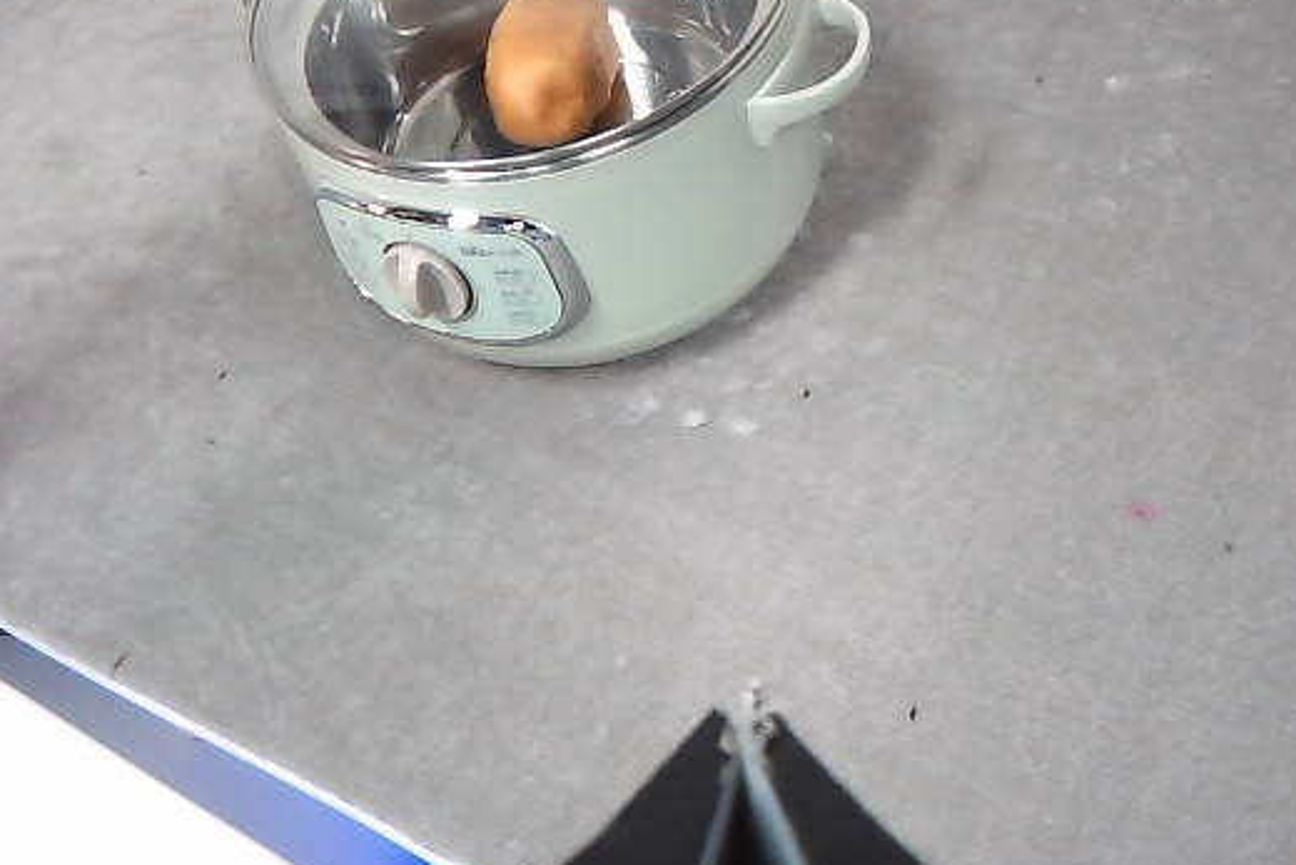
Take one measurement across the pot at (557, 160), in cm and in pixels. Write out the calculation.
Physical size ≈ 22.8 cm
Opposite edges: (290, 145), (823, 145)
Size in pixels = 823 - 290 = 533 px
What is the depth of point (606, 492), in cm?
51.2
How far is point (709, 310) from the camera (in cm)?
52.0
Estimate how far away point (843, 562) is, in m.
0.480
